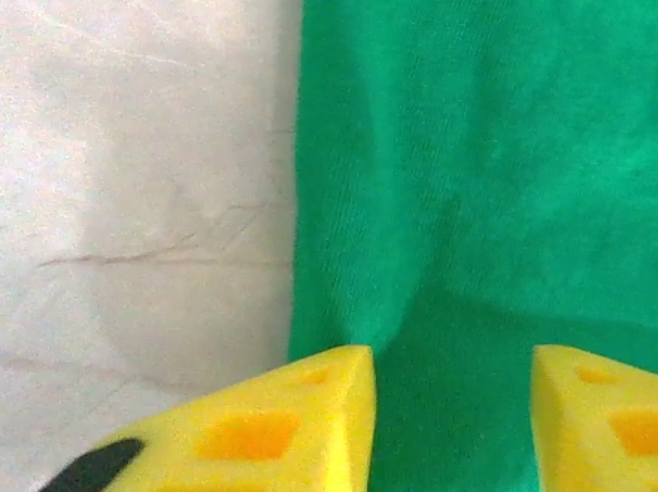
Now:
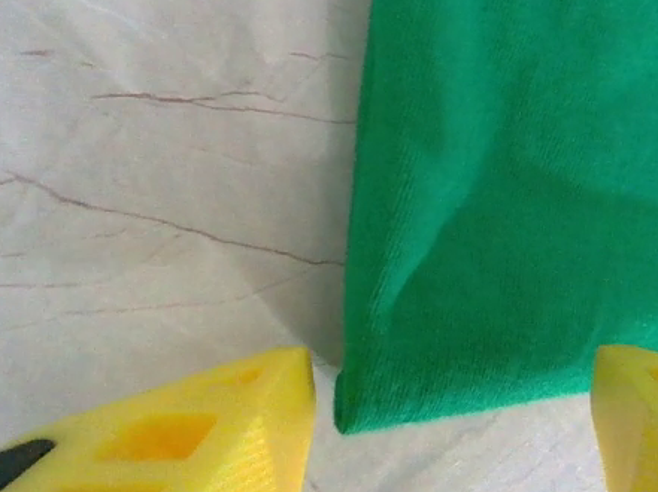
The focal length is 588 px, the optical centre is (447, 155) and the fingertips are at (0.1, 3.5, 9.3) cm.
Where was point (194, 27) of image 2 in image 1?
[136, 194]
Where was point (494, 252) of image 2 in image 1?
[429, 382]
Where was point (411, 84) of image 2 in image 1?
[339, 230]
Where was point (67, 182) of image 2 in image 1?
[16, 343]
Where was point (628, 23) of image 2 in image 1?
[549, 157]
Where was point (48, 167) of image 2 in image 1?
out of view
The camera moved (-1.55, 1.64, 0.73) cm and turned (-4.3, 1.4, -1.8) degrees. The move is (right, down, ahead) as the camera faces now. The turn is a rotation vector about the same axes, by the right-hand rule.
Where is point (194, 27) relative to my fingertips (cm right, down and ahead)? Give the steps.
Same point in image 1: (136, 194)
Lens distortion: small
With the camera's turn undone = (136, 194) rotated by (4.3, -1.4, 1.8) degrees = (117, 140)
Parallax in y = 140 − 27 = 113 px
Pixels from centre = 140 − 155 = -15 px
Depth = (focal length × move down − pixels from centre × move ahead) / parallax = (588 × 1.64 − (-15) × 0.73) / 113 = (964.32 − (-10.95)) / 113 = 975.27 / 113 = 8.6 cm
Right of the camera = (x − centre x) × depth / focal length = (194 − 447) × 8.6 / 588 = -3.7 cm
Down from the camera = (y − centre y) × depth / focal length = (27 − 155) × 8.6 / 588 = -1.9 cm
Offset = (right, down, depth) − fingertips = (-3.7, -1.9, 8.6) − (0.1, 3.5, 9.3) = (-3.8, -5.4, -0.7) cm
Between the fingers? no
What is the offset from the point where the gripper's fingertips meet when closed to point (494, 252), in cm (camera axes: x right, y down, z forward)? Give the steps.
Same point in image 1: (429, 382)
Lens distortion: small
With the camera's turn undone = (429, 382) rotated by (4.3, -1.4, 1.8) degrees = (409, 332)
Parallax in x = 409 − 494 = -85 px
Pixels from centre = 409 − 447 = -38 px
Depth = (focal length × move right − pixels from centre × move ahead) / parallax = (588 × (-1.55) − (-38) × 0.73) / (-85) = (-911.4 − (-27.74)) / (-85) = -883.66 / (-85) = 10.4 cm
Right of the camera = (x − centre x) × depth / focal length = (494 − 447) × 10.4 / 588 = 0.8 cm
Down from the camera = (y − centre y) × depth / focal length = (252 − 155) × 10.4 / 588 = 1.7 cm
Offset = (right, down, depth) − fingertips = (0.8, 1.7, 10.4) − (0.1, 3.5, 9.3) = (0.7, -1.8, 1.1) cm
Between the fingers? no
